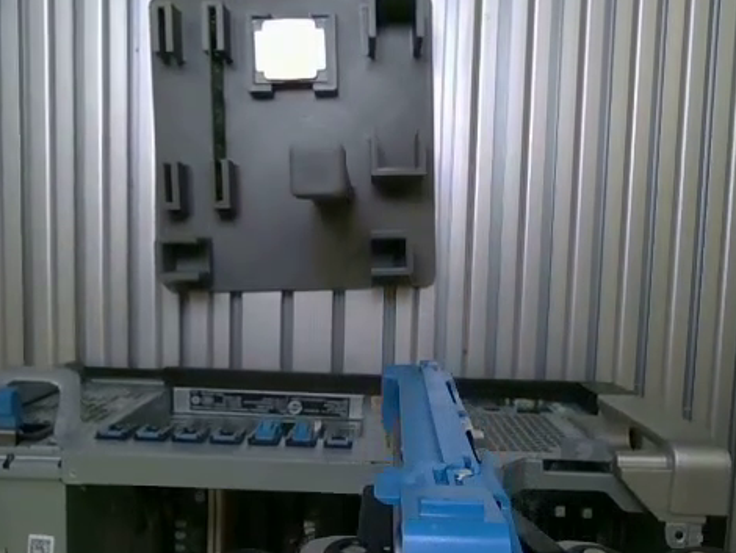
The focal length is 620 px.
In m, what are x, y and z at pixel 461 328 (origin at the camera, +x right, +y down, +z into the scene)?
(0.072, 0.040, 0.474)

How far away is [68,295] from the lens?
470mm

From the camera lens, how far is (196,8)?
47.0 centimetres

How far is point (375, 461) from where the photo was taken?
0.308 m

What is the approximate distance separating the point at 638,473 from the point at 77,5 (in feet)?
1.636

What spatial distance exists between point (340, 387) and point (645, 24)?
1.199 feet

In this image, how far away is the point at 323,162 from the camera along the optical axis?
1.098 ft

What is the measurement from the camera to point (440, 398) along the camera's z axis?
19.7cm

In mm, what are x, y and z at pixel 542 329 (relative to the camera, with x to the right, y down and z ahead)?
(135, 41, 474)

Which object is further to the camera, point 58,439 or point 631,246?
point 631,246

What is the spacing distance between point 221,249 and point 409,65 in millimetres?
195

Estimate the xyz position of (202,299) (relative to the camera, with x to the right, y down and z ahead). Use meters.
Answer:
(-0.125, 0.018, 0.472)

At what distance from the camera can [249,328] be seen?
18.56 inches

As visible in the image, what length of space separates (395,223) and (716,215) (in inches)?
9.90

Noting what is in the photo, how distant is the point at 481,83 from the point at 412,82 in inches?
2.18

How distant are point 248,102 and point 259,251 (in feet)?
0.361

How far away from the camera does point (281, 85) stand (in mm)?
467

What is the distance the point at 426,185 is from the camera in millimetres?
467

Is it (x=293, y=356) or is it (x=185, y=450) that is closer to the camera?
(x=185, y=450)

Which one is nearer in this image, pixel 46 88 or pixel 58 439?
pixel 58 439

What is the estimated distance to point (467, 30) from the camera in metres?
0.484
